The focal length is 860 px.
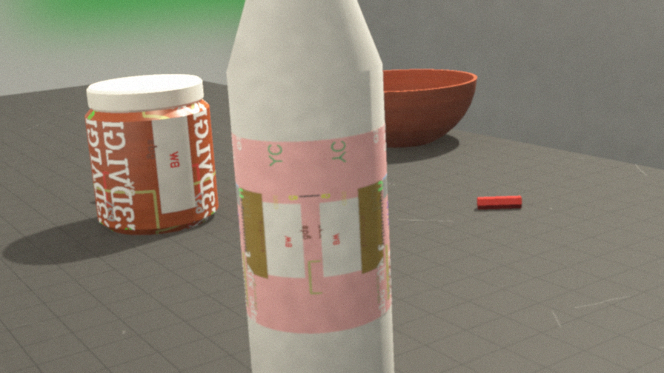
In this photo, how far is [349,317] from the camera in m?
0.328

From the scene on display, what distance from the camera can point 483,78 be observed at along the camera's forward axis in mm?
1186

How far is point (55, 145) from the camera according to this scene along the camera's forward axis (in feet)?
3.012

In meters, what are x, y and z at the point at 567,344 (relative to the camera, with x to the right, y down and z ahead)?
(0.109, 0.073, 0.395)

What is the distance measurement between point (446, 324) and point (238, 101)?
17.3 cm

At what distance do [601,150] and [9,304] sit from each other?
2.506 feet

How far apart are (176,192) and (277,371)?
27.0 centimetres

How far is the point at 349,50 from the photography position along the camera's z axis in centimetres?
30.8

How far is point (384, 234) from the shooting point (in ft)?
1.104

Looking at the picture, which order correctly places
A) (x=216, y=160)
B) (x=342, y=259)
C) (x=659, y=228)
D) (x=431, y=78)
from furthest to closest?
(x=431, y=78) > (x=216, y=160) > (x=659, y=228) > (x=342, y=259)

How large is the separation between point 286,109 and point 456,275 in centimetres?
21.6

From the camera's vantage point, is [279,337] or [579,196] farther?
[579,196]

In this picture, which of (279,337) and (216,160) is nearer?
(279,337)

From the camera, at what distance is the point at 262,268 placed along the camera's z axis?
328 mm

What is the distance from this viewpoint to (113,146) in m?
0.573

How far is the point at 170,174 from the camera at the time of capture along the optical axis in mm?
579

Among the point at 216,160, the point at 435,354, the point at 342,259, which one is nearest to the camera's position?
the point at 342,259

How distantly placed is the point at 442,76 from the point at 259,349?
0.587m

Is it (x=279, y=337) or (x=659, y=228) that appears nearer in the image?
(x=279, y=337)

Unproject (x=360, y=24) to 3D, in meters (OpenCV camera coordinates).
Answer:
(0.011, -0.060, 0.316)

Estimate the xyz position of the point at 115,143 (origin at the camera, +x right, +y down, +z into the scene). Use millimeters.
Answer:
(-144, -28, 572)

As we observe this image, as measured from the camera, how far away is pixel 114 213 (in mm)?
588

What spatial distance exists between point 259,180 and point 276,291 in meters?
0.044
